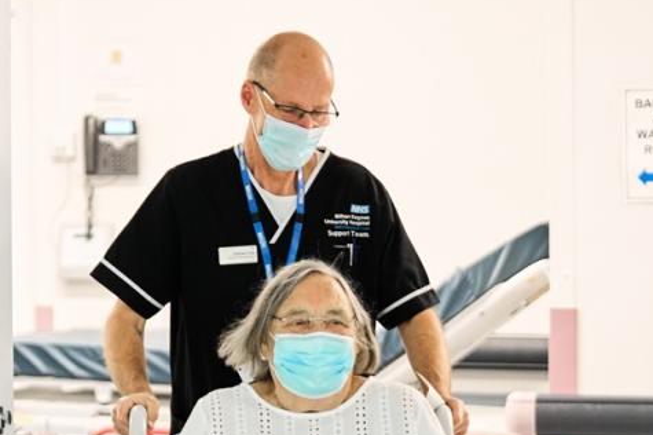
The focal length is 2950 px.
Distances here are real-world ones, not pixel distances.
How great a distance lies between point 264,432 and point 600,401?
3.12 metres

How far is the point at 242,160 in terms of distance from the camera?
700 centimetres

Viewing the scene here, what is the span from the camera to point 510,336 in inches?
458

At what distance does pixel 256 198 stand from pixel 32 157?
19.5 feet

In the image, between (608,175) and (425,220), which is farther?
(425,220)

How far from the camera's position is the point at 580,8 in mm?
9370

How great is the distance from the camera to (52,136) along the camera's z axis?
12.6 m

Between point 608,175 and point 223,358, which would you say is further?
point 608,175

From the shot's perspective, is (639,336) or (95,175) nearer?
(639,336)

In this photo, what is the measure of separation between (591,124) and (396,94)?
254cm

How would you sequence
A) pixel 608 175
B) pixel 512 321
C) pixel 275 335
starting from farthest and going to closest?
pixel 512 321
pixel 608 175
pixel 275 335

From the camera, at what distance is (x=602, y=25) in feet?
30.7

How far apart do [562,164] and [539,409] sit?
2.91ft

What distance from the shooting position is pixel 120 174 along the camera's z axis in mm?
12429

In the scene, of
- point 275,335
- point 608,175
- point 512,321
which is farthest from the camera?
point 512,321

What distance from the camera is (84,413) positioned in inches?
436

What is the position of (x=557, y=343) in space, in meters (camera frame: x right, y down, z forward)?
(0.75, 0.41, 9.54)

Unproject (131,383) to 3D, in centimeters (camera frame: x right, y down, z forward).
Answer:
(-45, 38, 686)

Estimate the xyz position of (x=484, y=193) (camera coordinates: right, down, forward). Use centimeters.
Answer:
(63, -10, 1172)

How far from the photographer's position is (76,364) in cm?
1111

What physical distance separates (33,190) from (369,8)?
186 centimetres

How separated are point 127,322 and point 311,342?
1.10 m

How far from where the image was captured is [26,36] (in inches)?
502
